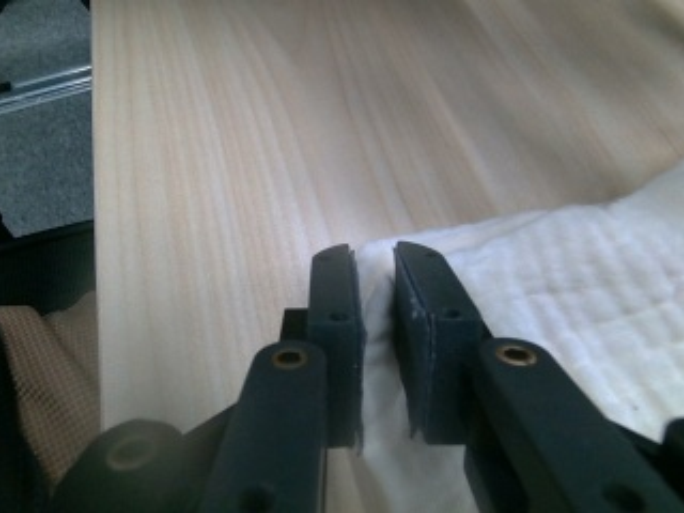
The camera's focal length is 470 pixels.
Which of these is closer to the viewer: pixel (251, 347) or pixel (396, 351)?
pixel (396, 351)

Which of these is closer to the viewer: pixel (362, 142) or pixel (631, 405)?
pixel (631, 405)

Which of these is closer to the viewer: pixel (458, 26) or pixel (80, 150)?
pixel (458, 26)

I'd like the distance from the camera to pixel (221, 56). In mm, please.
Roughly 163 mm from the viewpoint.

